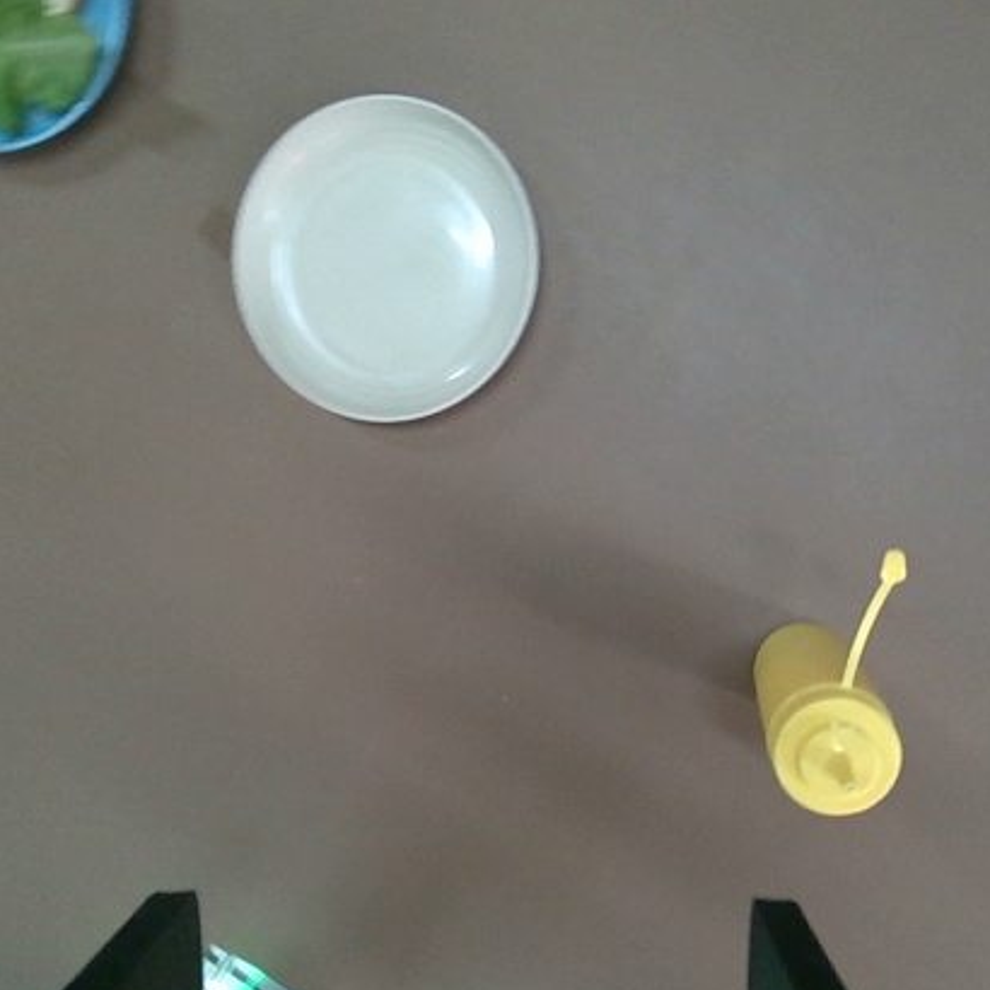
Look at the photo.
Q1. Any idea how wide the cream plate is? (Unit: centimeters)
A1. 20.3 cm

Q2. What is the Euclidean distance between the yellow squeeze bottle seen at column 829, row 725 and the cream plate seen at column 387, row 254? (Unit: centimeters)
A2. 40.3 cm

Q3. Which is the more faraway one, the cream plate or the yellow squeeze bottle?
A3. the cream plate

